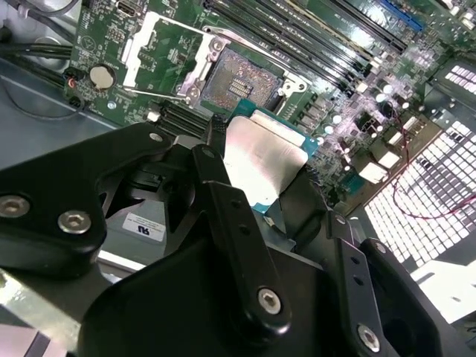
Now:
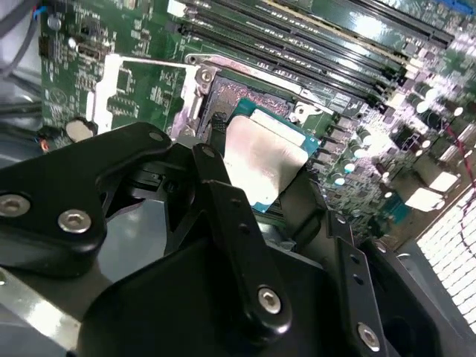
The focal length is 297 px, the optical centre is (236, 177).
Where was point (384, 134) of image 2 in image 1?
[350, 117]
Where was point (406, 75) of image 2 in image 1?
[371, 70]
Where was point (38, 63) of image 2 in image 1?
[76, 11]
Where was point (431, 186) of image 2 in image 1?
[380, 162]
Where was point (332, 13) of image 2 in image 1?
[322, 11]
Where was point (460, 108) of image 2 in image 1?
[407, 104]
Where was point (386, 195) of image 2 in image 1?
[345, 169]
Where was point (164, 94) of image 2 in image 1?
[180, 55]
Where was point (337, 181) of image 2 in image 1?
hidden
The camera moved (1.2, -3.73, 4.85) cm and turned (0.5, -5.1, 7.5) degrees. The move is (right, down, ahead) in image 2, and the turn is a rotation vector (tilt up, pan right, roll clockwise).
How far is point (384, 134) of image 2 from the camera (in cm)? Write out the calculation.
In image 1: (350, 117)
Lens distortion: small
Without the rotation = (350, 117) rotated by (-0.5, 5.1, -7.5) degrees = (372, 101)
Disparity in y = 101 − 134 = -33 px
Pixels from centre = 101 − 177 = -76 px
Depth = (focal length × move down − pixels from centre × move ahead) ÷ disparity = (297 × (-3.73) − (-76) × 4.85) ÷ (-33) = (-1107.81 − (-368.6)) ÷ (-33) = -739.21 ÷ (-33) = 22.4 cm
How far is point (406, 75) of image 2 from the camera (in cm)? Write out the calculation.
In image 1: (371, 70)
Lens distortion: small
Without the rotation = (371, 70) rotated by (-0.5, 5.1, -7.5) degrees = (388, 49)
Disparity in y = 49 − 75 = -26 px
Pixels from centre = 49 − 177 = -128 px
Depth = (focal length × move down − pixels from centre × move ahead) ÷ disparity = (297 × (-3.73) − (-128) × 4.85) ÷ (-26) = (-1107.81 − (-620.8)) ÷ (-26) = -487.01 ÷ (-26) = 18.7 cm
